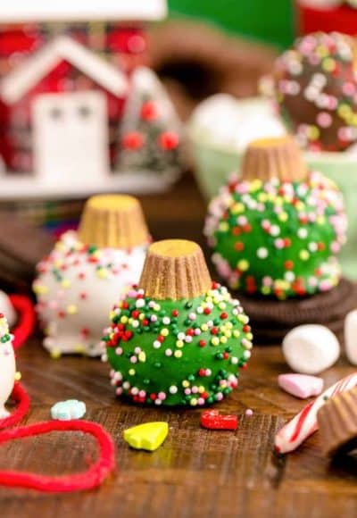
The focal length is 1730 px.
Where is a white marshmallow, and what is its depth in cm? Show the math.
Position in the image: (311, 348)
Edges: (283, 350), (339, 347)
Span in the image = √((339 − 283)² + (350 − 347)²) = 56 px
Real span ≈ 1.7 cm
Depth = focal length × real span / span in the image = 1730 × 1.7 / 56 = 52.5 cm
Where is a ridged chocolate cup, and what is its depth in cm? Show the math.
Position in the image: (175, 271)
Edges: (142, 272), (207, 270)
Span in the image = √((207 − 142)² + (272 − 270)²) = 65 px
Real span ≈ 1.8 cm
Depth = focal length × real span / span in the image = 1730 × 1.8 / 65 = 47.9 cm
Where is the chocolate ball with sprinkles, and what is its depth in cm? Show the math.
Position in the image: (178, 332)
Edges: (174, 404), (179, 239)
Span in the image = √((179 − 174)² + (404 − 239)²) = 165 px
Real span ≈ 4.6 cm
Depth = focal length × real span / span in the image = 1730 × 4.6 / 165 = 48.2 cm
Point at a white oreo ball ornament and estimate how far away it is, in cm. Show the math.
Position in the image: (90, 273)
Edges: (51, 354), (128, 196)
Span in the image = √((128 − 51)² + (354 − 196)²) = 176 px
Real span ≈ 5.3 cm
Depth = focal length × real span / span in the image = 1730 × 5.3 / 176 = 52.1 cm
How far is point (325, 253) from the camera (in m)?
0.53
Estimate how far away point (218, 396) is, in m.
0.49
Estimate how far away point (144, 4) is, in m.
0.66
